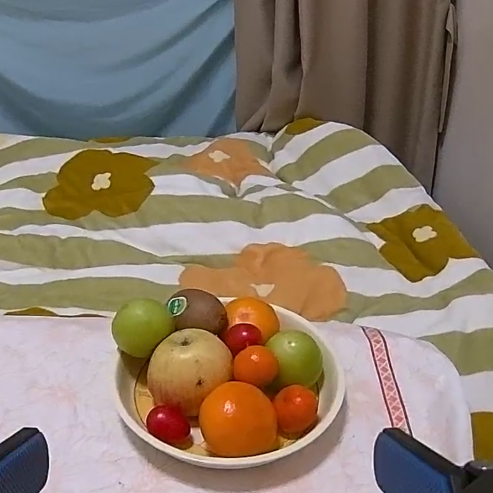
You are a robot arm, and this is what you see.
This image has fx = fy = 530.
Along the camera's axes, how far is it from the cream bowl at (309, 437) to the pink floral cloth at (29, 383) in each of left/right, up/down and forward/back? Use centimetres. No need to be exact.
Left: 25 cm, up: 3 cm, forward: 9 cm.
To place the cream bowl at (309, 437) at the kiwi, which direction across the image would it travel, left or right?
Left.
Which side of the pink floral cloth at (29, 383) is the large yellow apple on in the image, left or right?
Right.
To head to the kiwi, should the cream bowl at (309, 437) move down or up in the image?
Up.
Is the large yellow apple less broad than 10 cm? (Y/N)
Y.
